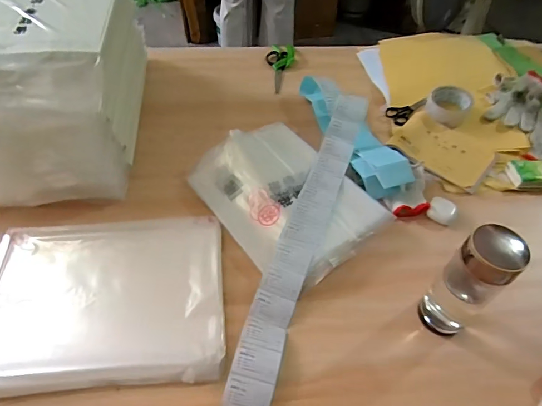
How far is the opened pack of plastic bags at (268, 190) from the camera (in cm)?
68.2
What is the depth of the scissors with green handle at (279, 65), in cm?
95.5
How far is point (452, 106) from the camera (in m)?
0.812
